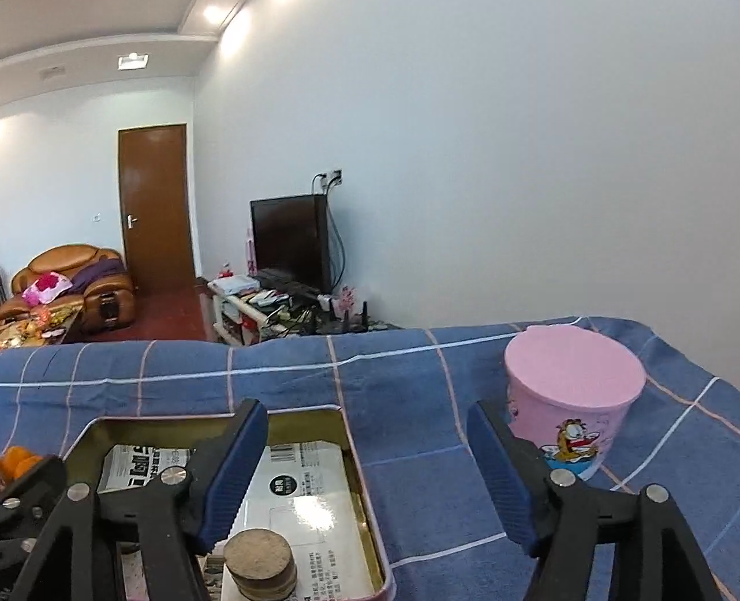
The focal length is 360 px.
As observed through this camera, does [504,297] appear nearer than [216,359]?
No

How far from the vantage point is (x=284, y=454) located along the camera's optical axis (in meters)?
0.238

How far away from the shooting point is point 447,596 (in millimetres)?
130

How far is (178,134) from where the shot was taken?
138.98 inches

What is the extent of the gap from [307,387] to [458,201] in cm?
98.4

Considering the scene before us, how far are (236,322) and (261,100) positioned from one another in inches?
59.53

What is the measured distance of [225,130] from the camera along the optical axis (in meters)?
2.675

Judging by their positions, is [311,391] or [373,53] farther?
[373,53]

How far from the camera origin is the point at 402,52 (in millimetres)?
1125

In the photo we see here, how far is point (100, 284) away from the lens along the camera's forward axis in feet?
8.275

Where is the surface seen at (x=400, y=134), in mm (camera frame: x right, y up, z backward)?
(118, 629, -1240)

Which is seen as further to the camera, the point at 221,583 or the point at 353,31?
the point at 353,31

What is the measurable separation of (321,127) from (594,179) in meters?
1.316

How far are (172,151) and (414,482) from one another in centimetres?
453.4

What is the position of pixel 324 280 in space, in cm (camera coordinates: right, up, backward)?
(-19.9, 9.0, -155.7)

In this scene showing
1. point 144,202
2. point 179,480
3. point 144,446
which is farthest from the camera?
point 144,202

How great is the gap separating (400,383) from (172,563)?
9.69 inches

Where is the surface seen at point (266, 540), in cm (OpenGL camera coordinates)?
(-5.0, -11.8, -14.0)

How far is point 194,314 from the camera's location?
3.017 metres

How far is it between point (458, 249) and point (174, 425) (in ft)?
3.458

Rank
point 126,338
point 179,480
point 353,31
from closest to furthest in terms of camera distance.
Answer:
point 179,480, point 353,31, point 126,338

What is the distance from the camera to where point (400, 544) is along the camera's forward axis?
0.553ft

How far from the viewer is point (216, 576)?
136 millimetres
